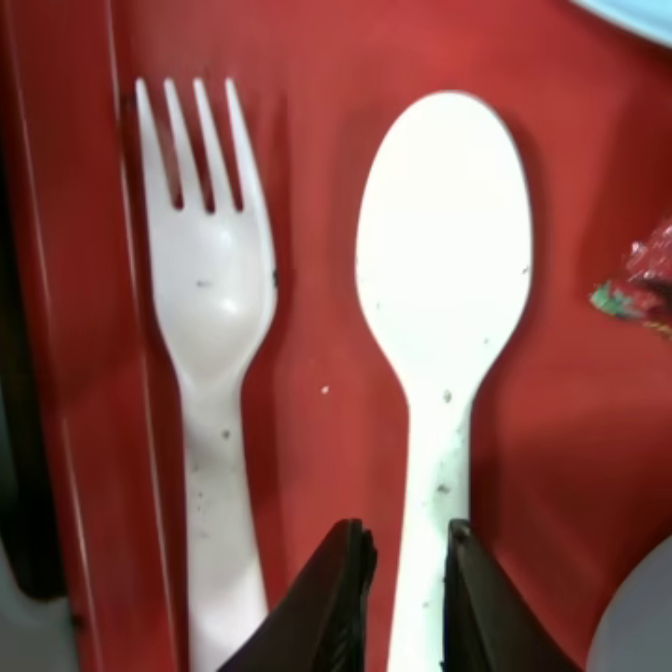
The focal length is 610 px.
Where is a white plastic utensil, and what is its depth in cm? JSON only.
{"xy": [447, 213], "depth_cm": 11.2}
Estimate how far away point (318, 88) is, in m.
0.114
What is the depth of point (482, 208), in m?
0.112
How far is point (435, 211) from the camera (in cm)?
11.2
